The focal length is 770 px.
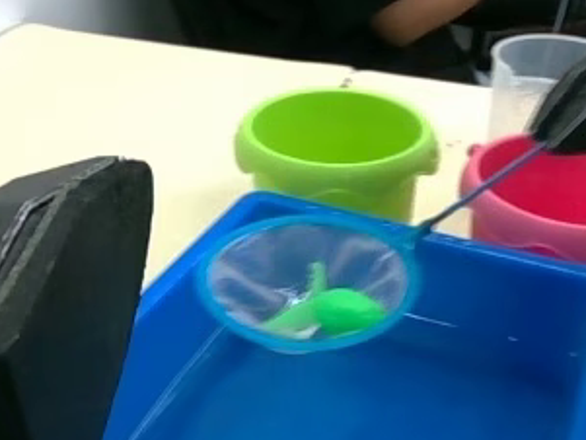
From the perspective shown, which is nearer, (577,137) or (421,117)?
(577,137)

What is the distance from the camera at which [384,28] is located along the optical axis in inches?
37.52

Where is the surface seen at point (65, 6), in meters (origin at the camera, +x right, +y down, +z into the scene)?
(-0.271, -0.255, 0.923)

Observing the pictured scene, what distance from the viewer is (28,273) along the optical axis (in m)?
0.067

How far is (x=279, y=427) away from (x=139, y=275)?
0.245 meters

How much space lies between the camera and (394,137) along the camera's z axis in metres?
0.435

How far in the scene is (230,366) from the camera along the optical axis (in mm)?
360

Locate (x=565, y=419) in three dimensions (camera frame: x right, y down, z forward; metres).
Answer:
(0.120, 0.088, 0.324)

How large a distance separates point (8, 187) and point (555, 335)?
0.296 metres

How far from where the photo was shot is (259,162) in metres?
0.396

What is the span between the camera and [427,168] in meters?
0.378

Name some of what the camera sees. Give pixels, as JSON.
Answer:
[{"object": "clear plastic cup", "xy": [542, 84]}]

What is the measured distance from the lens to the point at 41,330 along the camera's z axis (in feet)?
0.218

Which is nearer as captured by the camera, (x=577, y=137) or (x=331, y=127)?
(x=577, y=137)

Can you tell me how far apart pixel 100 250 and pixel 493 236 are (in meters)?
0.285

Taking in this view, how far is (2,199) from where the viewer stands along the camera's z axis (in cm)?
7.8

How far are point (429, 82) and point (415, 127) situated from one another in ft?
1.053
